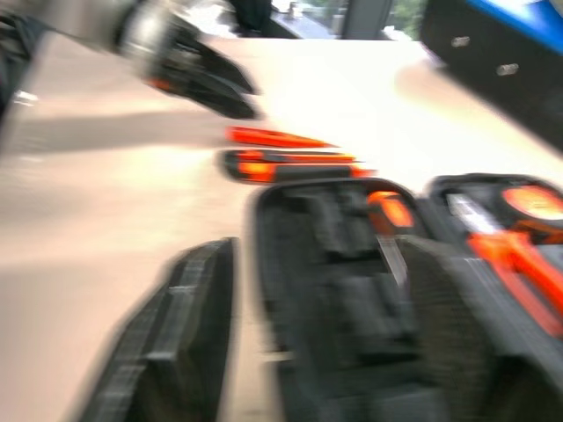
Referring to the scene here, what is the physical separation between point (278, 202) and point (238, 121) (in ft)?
0.478

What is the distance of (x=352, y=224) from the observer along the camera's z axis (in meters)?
0.263

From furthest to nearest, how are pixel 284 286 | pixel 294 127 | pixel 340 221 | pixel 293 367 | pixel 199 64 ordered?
1. pixel 294 127
2. pixel 199 64
3. pixel 340 221
4. pixel 284 286
5. pixel 293 367

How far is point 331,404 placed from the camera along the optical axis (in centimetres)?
17.3

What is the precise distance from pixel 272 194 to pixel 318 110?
18.9 centimetres

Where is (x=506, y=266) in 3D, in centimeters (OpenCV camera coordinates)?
(16.1, 3.8, 24.4)

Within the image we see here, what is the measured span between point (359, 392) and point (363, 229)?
11.5 centimetres

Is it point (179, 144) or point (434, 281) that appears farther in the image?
point (179, 144)

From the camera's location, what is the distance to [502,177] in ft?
0.987

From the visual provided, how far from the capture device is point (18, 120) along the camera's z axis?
343 millimetres

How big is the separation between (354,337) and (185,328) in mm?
163

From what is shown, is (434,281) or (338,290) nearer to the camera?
(434,281)

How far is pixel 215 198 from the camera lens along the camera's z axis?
11.59 inches

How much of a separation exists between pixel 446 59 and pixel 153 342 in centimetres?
59.0

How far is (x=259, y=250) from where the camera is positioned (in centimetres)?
23.2

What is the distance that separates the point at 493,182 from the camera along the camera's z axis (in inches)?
11.85

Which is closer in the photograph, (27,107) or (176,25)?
(176,25)

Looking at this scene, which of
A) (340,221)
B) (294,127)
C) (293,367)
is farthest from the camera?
(294,127)

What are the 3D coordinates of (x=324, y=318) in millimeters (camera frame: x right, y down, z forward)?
(29, 65, 216)

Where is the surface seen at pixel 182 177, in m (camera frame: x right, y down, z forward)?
(-0.083, -0.032, 0.308)

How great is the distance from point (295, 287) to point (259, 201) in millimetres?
71

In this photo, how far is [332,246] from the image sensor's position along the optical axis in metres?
0.246

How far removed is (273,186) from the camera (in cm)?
26.9
